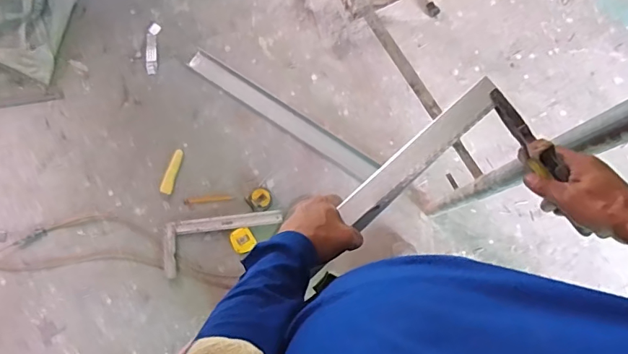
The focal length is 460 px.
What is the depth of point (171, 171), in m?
1.385
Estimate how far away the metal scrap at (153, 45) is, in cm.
146.8
